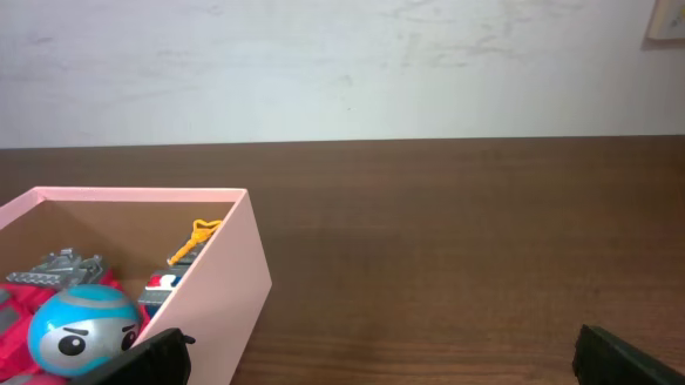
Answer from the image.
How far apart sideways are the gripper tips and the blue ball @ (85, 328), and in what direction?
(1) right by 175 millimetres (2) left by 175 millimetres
2
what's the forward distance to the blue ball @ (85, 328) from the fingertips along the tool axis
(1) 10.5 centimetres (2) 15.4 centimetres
1
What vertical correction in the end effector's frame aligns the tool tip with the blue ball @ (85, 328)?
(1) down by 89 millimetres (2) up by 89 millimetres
1
